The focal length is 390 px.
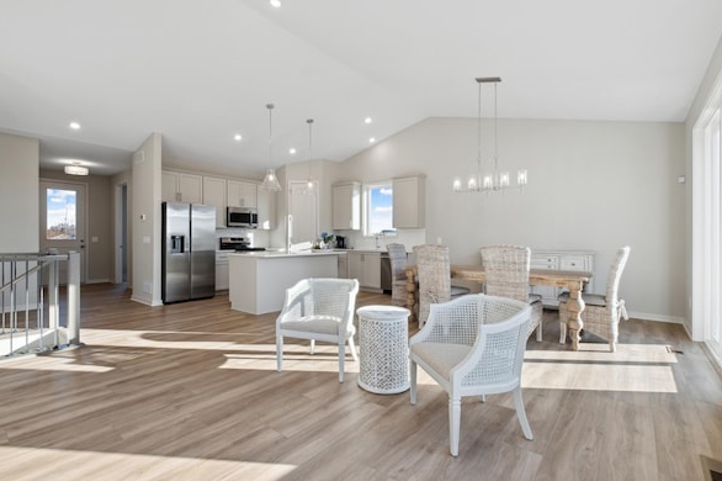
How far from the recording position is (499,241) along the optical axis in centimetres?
628

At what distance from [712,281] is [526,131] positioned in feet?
10.1

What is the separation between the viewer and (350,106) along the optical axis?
20.4ft

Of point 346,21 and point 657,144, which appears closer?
point 346,21

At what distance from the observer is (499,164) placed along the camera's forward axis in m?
6.29

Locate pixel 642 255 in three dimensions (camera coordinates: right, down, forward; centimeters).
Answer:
(371, 20, 526)

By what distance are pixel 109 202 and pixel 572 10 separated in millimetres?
9628

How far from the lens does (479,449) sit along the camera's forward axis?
2.05m

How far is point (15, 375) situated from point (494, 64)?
17.0ft

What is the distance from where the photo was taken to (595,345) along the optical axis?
3.99m

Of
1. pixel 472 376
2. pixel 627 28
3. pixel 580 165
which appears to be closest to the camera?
pixel 472 376

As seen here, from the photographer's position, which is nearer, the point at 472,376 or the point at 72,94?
the point at 472,376

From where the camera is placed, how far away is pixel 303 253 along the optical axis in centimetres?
594

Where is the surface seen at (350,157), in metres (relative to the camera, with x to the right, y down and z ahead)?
(-0.23, -1.78, 8.33)

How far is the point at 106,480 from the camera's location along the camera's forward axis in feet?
5.70

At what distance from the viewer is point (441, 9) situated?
3.20 metres

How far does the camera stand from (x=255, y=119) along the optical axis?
614 centimetres

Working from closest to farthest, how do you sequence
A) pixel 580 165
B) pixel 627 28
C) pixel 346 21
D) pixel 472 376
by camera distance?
pixel 472 376 → pixel 627 28 → pixel 346 21 → pixel 580 165

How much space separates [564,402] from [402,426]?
1.18 metres

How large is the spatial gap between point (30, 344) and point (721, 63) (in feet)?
20.6

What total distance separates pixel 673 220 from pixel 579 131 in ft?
5.43

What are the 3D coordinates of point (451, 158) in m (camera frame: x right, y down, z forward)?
(1.56, -1.41, 6.78)
